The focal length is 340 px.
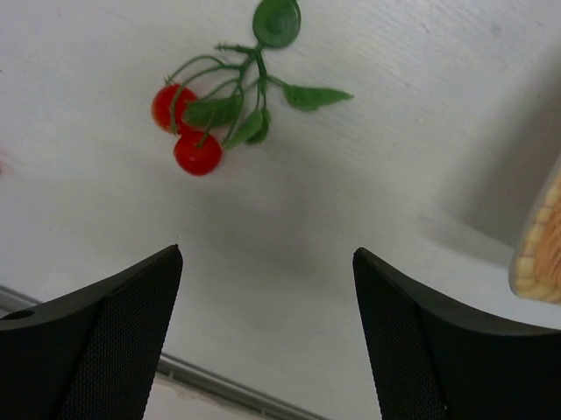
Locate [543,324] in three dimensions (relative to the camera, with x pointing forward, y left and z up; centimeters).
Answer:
(23.9, -18.5, -7.7)

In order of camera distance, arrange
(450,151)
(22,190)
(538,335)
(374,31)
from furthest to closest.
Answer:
(22,190) > (450,151) > (374,31) > (538,335)

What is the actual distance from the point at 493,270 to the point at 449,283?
0.093ft

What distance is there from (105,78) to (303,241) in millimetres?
147

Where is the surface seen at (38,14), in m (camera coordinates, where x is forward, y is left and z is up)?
(0.169, 0.121, 0.100)

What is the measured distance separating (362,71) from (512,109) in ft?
0.260

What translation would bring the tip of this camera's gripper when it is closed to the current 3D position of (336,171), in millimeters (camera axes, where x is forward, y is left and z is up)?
(47, -38, 42)

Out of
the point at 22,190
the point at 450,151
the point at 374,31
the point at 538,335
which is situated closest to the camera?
the point at 538,335

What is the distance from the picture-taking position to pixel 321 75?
17.2 centimetres

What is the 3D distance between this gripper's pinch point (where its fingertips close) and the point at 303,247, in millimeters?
78

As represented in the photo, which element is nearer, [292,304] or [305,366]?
[292,304]

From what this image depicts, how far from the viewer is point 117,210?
0.730ft

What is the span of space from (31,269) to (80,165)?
106 mm

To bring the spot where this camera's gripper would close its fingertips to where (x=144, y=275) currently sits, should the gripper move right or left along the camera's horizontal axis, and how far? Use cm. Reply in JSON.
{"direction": "left", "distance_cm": 3.7}

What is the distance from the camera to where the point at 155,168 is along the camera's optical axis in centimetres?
20.5

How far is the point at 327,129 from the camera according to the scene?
185mm

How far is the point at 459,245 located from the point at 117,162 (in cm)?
21.7

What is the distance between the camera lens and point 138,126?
0.193 meters

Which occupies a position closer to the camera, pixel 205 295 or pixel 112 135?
pixel 112 135

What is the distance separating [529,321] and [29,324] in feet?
0.948

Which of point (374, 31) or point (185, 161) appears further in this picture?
point (185, 161)

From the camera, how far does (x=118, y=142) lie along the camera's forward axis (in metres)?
0.199

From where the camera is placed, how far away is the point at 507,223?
8.02 inches

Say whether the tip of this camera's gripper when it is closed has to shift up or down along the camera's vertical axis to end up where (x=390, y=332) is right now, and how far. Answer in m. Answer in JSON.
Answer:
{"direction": "down", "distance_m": 0.018}

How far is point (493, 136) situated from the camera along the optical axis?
0.180m

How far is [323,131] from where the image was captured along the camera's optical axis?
0.611ft

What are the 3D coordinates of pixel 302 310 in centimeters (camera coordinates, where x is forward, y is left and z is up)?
(25.1, -1.6, -7.0)
